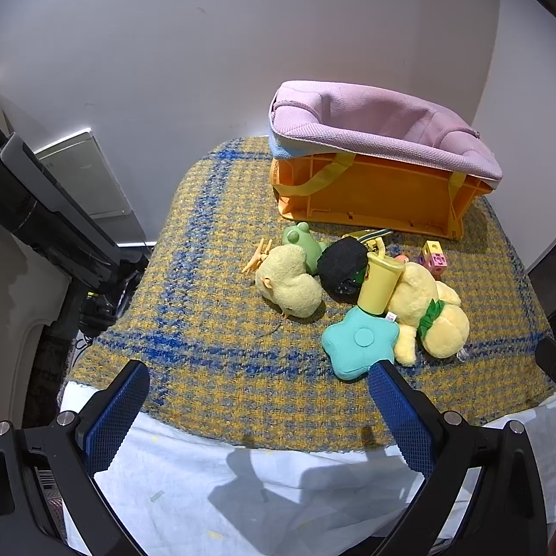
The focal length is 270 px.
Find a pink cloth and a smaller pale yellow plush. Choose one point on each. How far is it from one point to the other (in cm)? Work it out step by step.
Pink cloth: pixel (313, 116), depth: about 26.6 cm
Smaller pale yellow plush: pixel (282, 279), depth: about 27.0 cm
Difference across the image: about 19.9 cm
Depth difference = 27.0 - 26.6 = 0.4 cm
Distance = sqrt(difference across the image^2 + depth difference^2) = sqrt(19.9^2 + 0.4^2) = 19.9 cm
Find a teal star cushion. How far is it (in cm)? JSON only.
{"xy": [364, 339], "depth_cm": 24.4}
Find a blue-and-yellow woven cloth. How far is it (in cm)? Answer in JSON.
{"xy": [238, 372], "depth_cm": 26.4}
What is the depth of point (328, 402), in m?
0.241
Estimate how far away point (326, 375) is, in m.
0.255
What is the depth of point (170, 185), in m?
0.680
